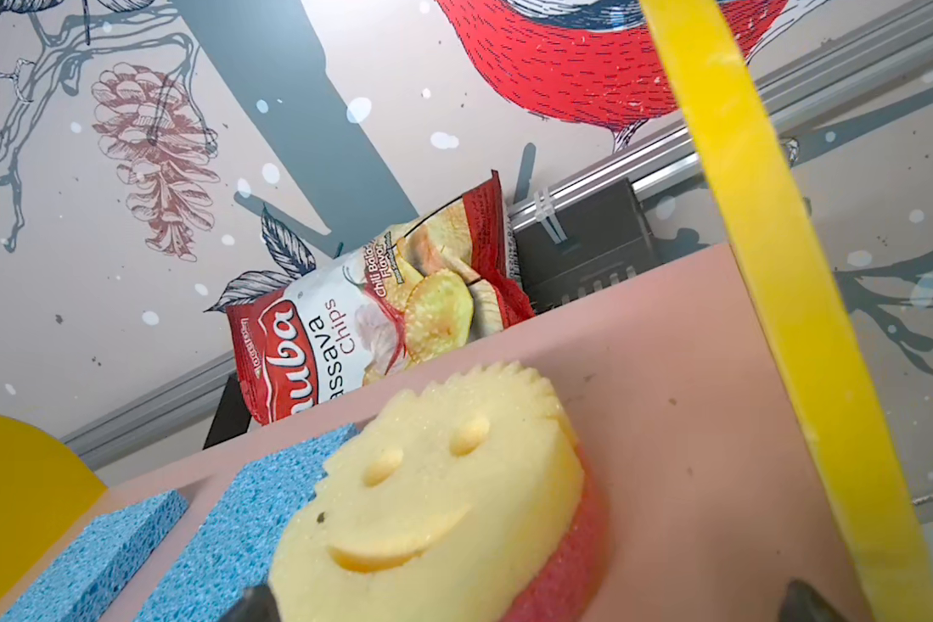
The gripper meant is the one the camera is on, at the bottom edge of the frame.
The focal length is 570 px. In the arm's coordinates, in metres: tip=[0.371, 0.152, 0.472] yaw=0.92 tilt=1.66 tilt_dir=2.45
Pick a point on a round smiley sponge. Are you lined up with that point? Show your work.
Round smiley sponge: pixel (444, 547)
Going straight down, the gripper lands: below the image
Error right in the image ≈ -0.032 m
Error up in the image ≈ 0.046 m
Image right, in the arm's axes = (cos(yaw), sin(yaw)) = (cos(0.92), sin(0.92)) = (0.606, 0.796)
Image up, in the arm's axes = (-sin(yaw), cos(yaw)) = (-0.796, 0.606)
Move = error right * image right + error up * image up = -0.032 * (0.606, 0.796) + 0.046 * (-0.796, 0.606) = (-0.056, 0.002) m
Target = tip + move = (0.371, 0.152) + (-0.056, 0.002) = (0.315, 0.154) m
Distance to move = sqrt((-0.056)^2 + 0.002^2) = 0.056 m
Lined up (within 0.02 m)? 0.056 >= 0.02, so no
